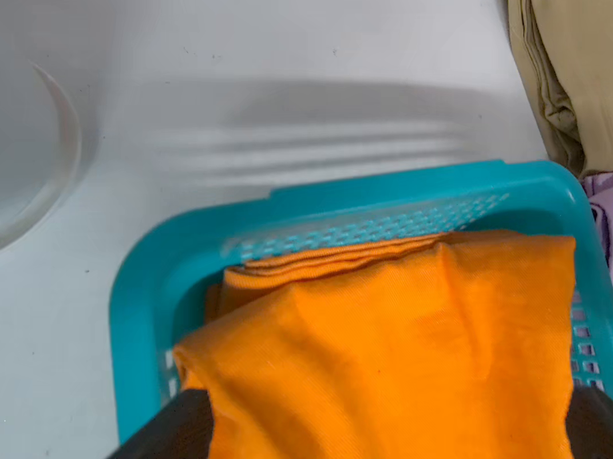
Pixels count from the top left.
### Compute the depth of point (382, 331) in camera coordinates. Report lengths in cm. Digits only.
21.9

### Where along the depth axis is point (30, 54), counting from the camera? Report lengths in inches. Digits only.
10.7

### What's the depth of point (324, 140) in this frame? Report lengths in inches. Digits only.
11.8

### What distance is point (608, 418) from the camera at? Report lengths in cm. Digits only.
7.4

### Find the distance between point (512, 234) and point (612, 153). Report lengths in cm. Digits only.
19.7

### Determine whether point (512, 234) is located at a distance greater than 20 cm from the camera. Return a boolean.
True

